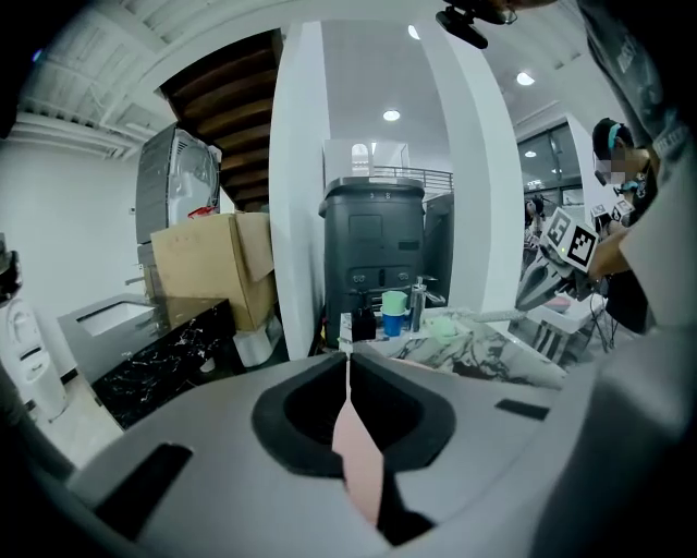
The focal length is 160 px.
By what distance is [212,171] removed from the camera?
1038 millimetres

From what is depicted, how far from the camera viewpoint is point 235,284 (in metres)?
0.541

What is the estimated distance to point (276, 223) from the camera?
68.3 centimetres

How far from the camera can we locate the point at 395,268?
0.813 metres

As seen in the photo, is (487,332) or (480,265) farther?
(480,265)

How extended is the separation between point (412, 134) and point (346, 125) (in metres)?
1.478

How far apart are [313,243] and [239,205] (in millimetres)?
2126

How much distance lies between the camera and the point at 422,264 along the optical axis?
826mm

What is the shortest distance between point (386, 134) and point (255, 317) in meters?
4.210

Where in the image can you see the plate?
[357, 462]

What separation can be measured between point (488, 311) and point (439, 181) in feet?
14.854

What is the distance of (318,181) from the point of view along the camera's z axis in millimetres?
1404

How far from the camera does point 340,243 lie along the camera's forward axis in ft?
2.615

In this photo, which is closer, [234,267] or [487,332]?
[487,332]

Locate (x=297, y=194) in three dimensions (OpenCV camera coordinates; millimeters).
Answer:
(-259, -424, 788)

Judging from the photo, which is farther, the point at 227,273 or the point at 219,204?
the point at 219,204

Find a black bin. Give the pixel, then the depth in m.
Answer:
[375,244], 0.784 m

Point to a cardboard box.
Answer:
[212,266]

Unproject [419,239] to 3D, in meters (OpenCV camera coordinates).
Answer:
(0.374, -0.189, 0.800)

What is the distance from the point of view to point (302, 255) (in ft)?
2.870
